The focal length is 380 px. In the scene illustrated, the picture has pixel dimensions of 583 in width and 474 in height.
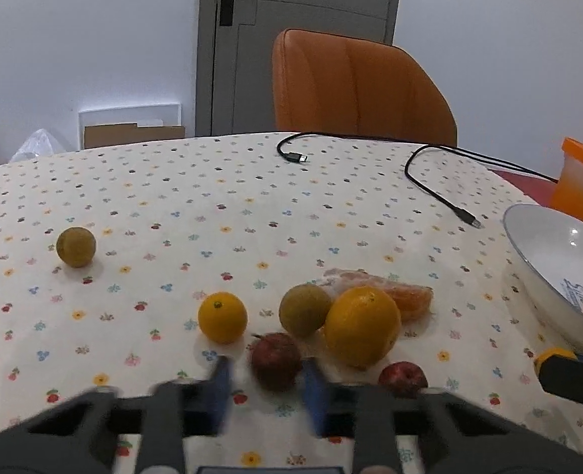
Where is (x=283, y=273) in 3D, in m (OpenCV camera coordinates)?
(-0.005, 0.023, 0.235)

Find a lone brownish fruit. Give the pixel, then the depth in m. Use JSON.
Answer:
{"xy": [76, 247], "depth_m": 0.207}

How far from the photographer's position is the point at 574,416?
0.15 meters

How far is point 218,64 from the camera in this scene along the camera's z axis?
4.774 ft

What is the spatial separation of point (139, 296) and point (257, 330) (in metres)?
0.07

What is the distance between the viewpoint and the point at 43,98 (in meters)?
1.28

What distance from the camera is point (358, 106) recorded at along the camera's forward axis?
690 mm

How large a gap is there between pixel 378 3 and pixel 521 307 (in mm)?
1708

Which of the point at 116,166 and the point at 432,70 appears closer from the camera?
the point at 116,166

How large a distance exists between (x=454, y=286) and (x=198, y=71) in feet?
4.92

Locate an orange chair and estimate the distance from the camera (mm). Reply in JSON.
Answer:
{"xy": [359, 88], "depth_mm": 682}

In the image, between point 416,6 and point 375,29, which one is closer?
point 416,6

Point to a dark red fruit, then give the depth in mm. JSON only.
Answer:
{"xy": [276, 362], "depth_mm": 150}

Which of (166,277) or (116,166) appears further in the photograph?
(116,166)

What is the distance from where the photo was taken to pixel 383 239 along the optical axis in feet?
0.93

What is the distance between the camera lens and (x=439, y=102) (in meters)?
0.73

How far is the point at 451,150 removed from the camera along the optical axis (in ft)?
1.83

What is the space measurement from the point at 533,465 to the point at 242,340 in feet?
0.50

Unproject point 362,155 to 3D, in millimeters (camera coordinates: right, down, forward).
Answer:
(91, -104, 462)

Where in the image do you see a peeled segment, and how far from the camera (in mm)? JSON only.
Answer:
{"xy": [412, 297], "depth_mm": 201}

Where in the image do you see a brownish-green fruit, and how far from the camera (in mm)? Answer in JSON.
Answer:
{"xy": [305, 309], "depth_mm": 178}

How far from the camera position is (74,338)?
16.6 centimetres
